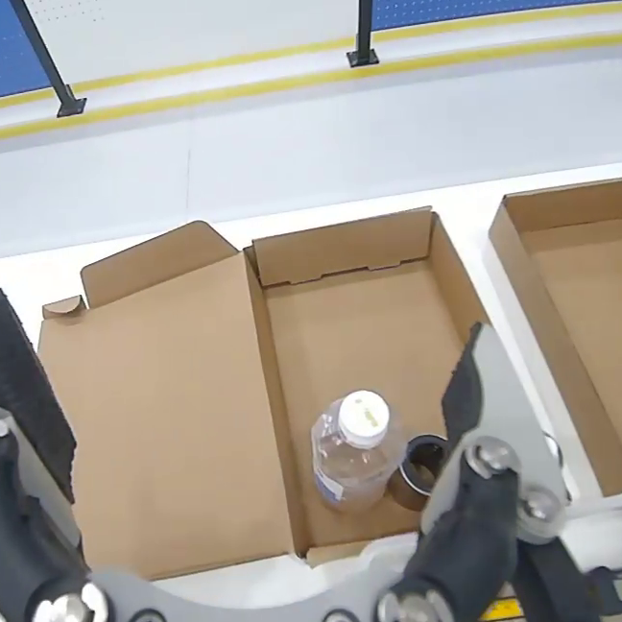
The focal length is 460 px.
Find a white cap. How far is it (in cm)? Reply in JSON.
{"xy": [363, 412], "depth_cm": 28.2}
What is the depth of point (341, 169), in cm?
183.8
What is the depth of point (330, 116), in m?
2.029
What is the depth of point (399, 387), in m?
0.471
